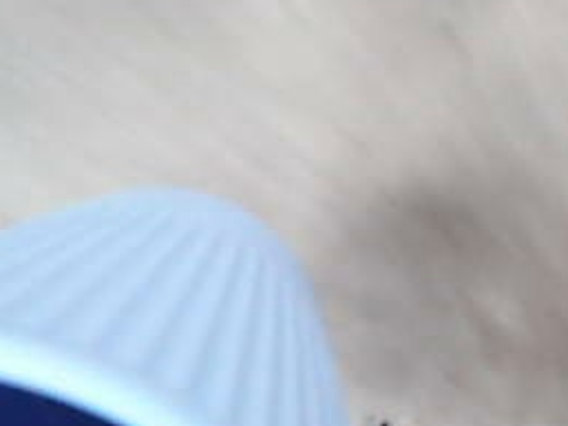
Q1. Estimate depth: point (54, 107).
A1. 29.5 cm

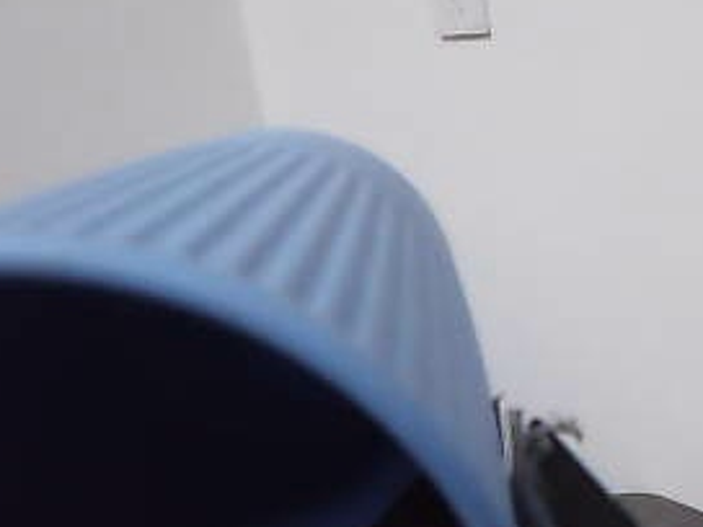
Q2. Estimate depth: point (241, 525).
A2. 17.9 cm

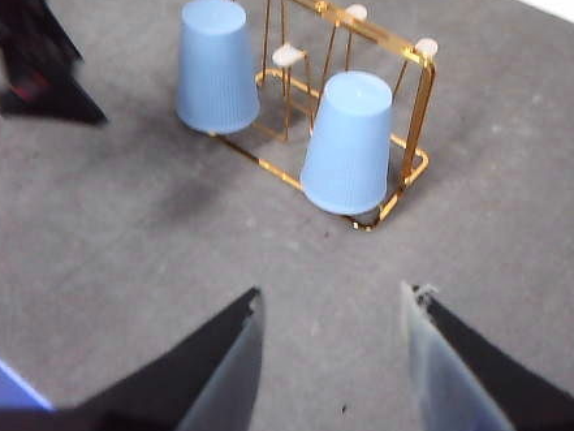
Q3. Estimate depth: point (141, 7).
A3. 74.9 cm

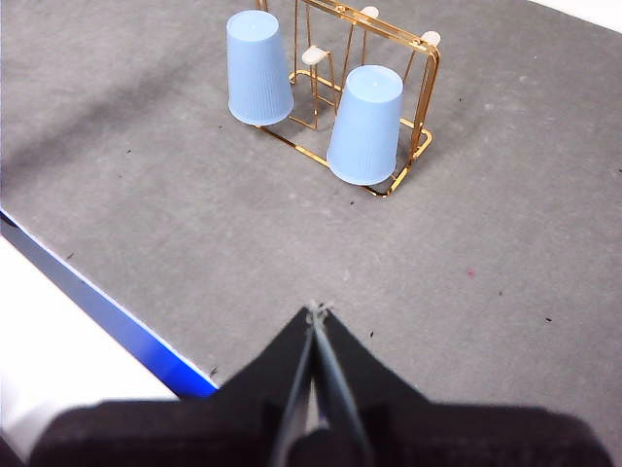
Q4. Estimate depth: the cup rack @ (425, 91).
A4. 45.5 cm

